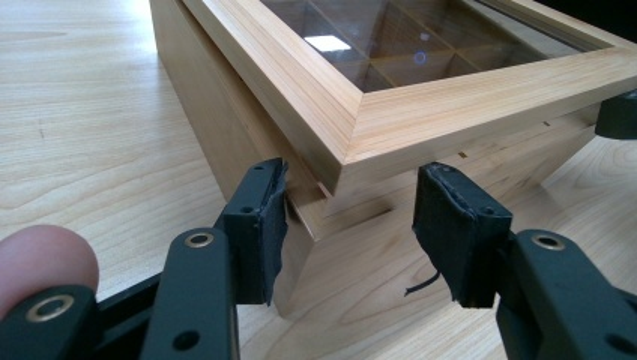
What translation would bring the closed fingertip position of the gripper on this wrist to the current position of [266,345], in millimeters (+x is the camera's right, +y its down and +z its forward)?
(-32, 65, 28)

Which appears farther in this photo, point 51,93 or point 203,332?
point 51,93

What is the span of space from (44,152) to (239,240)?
0.175 meters

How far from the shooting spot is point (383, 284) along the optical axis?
17.2 cm

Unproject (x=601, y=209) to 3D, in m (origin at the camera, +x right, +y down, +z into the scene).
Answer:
(0.222, 0.023, 0.254)

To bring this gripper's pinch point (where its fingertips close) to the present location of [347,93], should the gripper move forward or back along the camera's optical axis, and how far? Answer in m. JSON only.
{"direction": "back", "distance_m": 0.026}

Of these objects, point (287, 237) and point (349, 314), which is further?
point (349, 314)

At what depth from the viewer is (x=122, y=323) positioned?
57 millimetres

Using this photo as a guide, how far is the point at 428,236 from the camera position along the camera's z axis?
87 millimetres

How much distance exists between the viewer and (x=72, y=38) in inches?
9.73

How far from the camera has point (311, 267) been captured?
0.104 meters

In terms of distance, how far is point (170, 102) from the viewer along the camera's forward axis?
0.734 ft

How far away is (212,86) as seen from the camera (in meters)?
0.147

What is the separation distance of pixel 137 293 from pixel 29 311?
1.6cm

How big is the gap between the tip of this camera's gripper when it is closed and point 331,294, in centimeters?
6.9

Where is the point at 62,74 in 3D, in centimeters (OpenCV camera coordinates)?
(-17.4, -7.2, 21.9)

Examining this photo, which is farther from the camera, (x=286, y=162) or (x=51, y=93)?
(x=51, y=93)

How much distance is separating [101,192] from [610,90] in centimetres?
24.8

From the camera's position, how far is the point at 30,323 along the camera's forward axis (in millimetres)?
47

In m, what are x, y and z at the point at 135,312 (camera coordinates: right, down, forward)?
(-0.035, 0.025, 0.062)

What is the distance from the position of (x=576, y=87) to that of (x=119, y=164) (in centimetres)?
22.1

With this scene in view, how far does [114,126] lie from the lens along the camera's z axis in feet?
0.656

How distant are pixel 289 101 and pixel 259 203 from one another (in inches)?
1.07

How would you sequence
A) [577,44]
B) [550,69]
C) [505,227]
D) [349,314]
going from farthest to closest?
[577,44], [349,314], [550,69], [505,227]

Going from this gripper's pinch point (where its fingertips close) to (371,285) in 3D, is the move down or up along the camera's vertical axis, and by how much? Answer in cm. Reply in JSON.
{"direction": "down", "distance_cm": 4.8}

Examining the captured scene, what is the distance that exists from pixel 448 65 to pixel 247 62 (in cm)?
14.9

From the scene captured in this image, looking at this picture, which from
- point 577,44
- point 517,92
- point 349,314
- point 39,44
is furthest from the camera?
point 39,44
